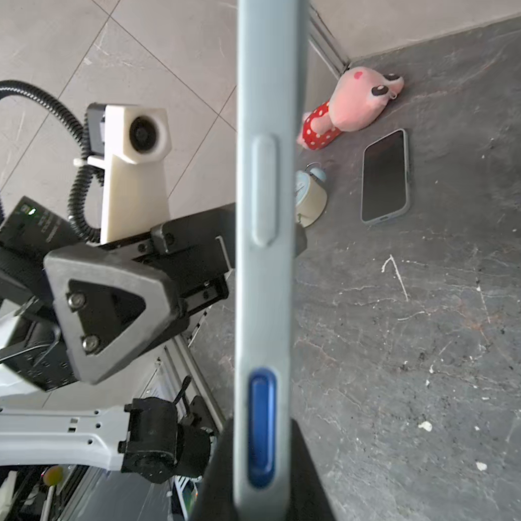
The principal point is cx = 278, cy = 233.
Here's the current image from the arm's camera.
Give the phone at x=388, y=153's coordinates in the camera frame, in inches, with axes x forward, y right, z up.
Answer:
21.0, 7.9, 5.1
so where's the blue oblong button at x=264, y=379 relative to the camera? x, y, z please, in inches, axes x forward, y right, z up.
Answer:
2.2, 0.0, -0.9
